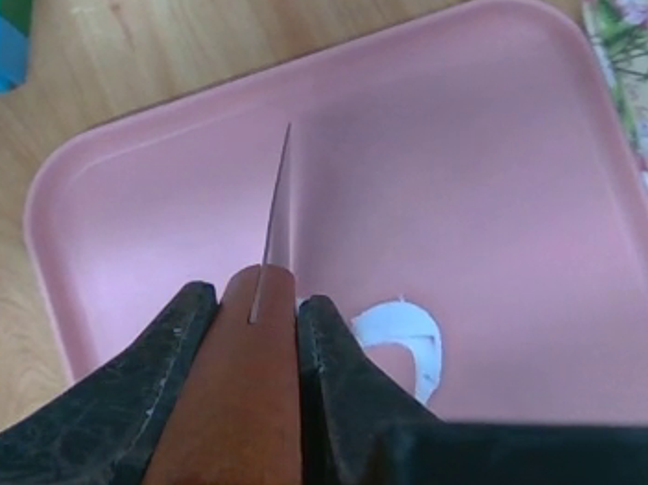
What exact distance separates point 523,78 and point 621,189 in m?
0.06

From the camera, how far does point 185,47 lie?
1.002 feet

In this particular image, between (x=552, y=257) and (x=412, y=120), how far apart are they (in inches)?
2.87

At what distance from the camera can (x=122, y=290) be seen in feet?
0.98

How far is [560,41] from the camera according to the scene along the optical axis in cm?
29.9

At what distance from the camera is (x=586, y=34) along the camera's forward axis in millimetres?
303

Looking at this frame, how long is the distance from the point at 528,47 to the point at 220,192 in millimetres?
130

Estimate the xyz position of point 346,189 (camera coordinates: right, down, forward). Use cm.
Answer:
(0.8, -2.0, 30.0)

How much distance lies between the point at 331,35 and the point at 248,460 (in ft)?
0.80

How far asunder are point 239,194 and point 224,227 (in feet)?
0.04

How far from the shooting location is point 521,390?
29.8cm

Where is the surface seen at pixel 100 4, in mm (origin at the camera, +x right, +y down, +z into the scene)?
(-89, -94, 306)

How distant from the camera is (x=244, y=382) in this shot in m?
0.11

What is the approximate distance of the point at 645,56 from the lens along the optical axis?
30.2cm

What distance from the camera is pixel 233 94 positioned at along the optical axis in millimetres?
301

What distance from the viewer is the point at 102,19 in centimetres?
30.6

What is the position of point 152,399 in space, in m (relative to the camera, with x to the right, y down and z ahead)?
(-0.022, 0.020, 0.100)

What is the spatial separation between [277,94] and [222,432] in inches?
8.81
